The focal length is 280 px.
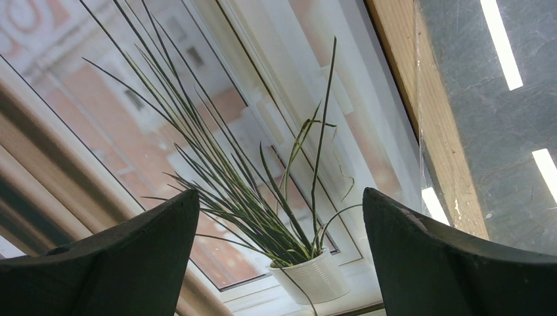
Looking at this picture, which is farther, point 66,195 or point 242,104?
point 66,195

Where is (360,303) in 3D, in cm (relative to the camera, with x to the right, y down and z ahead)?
(5.9, 10.8, 21.3)

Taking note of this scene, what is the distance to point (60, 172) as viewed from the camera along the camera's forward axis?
178 mm

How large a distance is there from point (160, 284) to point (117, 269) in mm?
30

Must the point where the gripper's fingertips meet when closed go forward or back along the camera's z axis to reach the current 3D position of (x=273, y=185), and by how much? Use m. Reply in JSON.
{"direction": "forward", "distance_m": 0.020}

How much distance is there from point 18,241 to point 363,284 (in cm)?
25.7

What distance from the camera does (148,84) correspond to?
0.147 metres

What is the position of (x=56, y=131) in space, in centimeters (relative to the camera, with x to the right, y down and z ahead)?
(-13.2, -1.6, 16.4)

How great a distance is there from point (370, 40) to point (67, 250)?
0.137 m

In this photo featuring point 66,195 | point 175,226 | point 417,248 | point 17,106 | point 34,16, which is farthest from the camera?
point 66,195

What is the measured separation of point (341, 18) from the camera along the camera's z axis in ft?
0.415

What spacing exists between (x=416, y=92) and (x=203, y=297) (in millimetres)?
209

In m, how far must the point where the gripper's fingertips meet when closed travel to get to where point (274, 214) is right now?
0.034

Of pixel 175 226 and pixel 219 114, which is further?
pixel 219 114

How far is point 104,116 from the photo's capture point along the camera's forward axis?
157 millimetres

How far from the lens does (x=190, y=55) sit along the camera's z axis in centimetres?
13.8

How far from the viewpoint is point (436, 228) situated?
91mm

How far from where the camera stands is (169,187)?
17.6 centimetres

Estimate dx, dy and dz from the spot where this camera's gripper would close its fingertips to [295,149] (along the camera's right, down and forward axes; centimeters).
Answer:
(0.9, -2.4, 0.8)

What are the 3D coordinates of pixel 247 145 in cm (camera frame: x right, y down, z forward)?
(-2.0, -0.7, 15.8)

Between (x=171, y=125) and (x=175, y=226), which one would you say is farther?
(x=171, y=125)

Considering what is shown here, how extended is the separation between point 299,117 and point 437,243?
0.091 metres

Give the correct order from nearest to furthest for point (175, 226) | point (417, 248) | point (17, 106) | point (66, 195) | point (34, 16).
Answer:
point (417, 248) → point (175, 226) → point (34, 16) → point (17, 106) → point (66, 195)

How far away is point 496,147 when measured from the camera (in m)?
0.152

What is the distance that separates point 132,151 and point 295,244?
11.7 cm

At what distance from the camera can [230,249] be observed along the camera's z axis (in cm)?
19.7

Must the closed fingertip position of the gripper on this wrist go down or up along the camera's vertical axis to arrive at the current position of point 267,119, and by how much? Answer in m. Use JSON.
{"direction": "up", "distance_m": 0.039}
